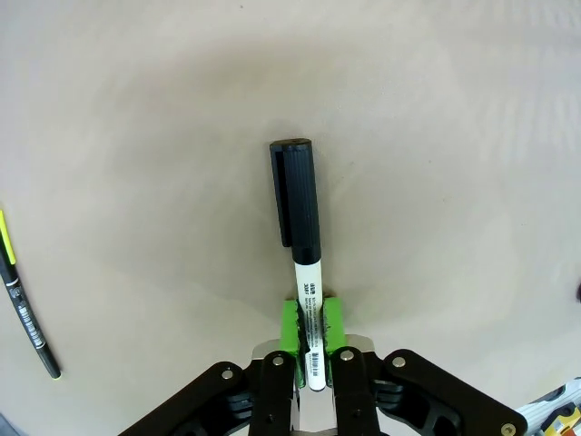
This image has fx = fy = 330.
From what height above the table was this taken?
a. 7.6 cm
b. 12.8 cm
b
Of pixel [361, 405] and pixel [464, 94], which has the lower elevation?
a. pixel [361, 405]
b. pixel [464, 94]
b
